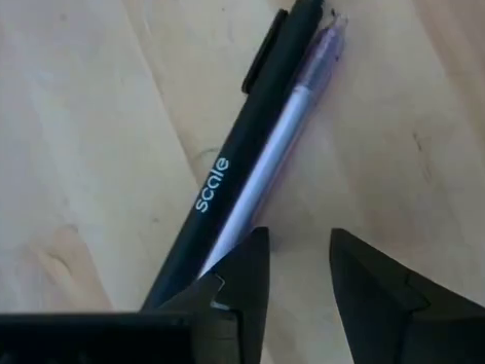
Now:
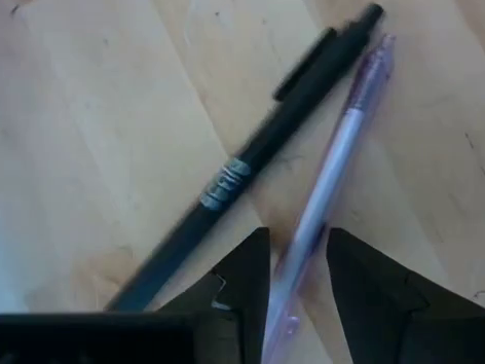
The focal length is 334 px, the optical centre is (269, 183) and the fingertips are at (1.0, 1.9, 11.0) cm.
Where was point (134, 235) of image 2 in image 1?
[80, 214]
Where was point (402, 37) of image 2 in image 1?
[354, 22]
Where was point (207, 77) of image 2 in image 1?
[164, 63]
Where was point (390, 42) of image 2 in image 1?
[343, 24]
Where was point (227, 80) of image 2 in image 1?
[184, 67]
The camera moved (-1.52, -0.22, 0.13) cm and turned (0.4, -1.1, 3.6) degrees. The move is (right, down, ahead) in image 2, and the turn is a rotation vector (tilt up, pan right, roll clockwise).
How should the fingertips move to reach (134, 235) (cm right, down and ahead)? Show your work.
Same point in image 1: (80, 214)
Lens distortion: small
Without the rotation = (80, 214) rotated by (-0.4, 1.1, -3.6) degrees = (91, 228)
Parallax in x = 91 - 134 = -43 px
Pixels from centre = 91 - 269 = -178 px
Depth = (focal length * move right - pixels from centre * move ahead) / parallax = (334 * (-1.52) - (-178) * 0.13) / (-43) = (-507.68 - (-23.14)) / (-43) = -484.54 / (-43) = 11.3 cm
Right of the camera = (x - centre x) * depth / focal length = (134 - 269) * 11.3 / 334 = -4.6 cm
Down from the camera = (y - centre y) * depth / focal length = (235 - 183) * 11.3 / 334 = 1.8 cm
Offset = (right, down, depth) - fingertips = (-4.6, 1.8, 11.3) - (1.0, 1.9, 11.0) = (-5.6, -0.1, 0.3) cm
Between the fingers? no
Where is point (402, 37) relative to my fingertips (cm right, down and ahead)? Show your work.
Same point in image 1: (354, 22)
Lens distortion: small
Without the rotation = (354, 22) rotated by (-0.4, 1.1, -3.6) degrees = (350, 19)
Parallax in x = 350 - 402 = -52 px
Pixels from centre = 350 - 269 = 81 px
Depth = (focal length * move right - pixels from centre * move ahead) / parallax = (334 * (-1.52) - 81 * 0.13) / (-52) = (-507.68 - 10.53) / (-52) = -518.21 / (-52) = 10.0 cm
Right of the camera = (x - centre x) * depth / focal length = (402 - 269) * 10.0 / 334 = 4.0 cm
Down from the camera = (y - centre y) * depth / focal length = (37 - 183) * 10.0 / 334 = -4.4 cm
Offset = (right, down, depth) - fingertips = (4.0, -4.4, 10.0) - (1.0, 1.9, 11.0) = (3.0, -6.3, -1.0) cm
Between the fingers? no
